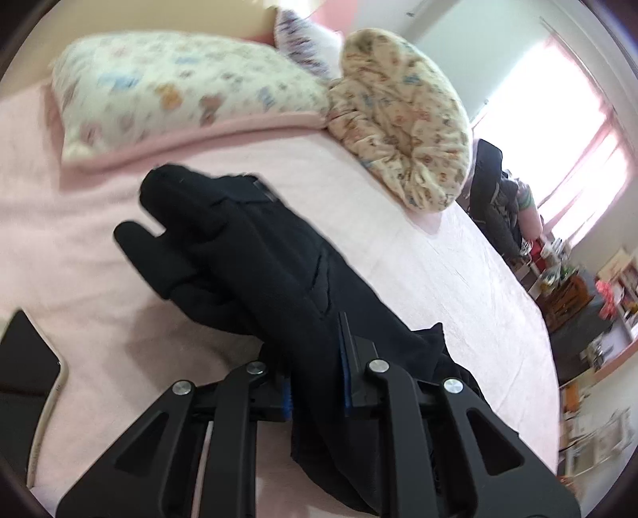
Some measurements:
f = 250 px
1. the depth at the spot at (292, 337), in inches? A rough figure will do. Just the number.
4
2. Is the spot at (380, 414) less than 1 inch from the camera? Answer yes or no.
No.
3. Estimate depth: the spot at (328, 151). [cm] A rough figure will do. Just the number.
53
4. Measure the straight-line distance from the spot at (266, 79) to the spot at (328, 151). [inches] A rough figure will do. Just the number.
9
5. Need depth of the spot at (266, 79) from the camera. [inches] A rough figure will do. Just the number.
13
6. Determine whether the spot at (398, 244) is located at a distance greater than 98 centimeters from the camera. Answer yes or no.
No.
